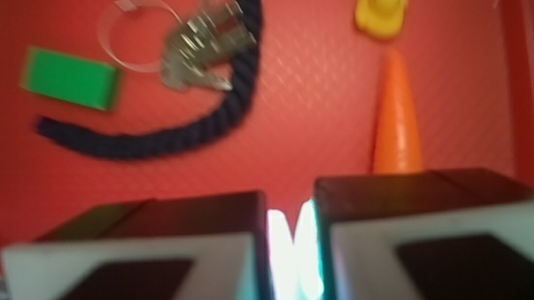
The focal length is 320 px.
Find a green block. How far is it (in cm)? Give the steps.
Pixel: (59, 76)
Endpoints: (65, 100), (76, 57)
Span in the image = √((76 - 65)² + (100 - 57)²) = 44 px
Actual span ≈ 2.9 cm
Depth = focal length × actual span / span in the image = 320 × 2.9 / 44 = 21.1 cm
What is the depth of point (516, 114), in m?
0.209
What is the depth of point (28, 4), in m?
0.214
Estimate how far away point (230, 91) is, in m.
0.200
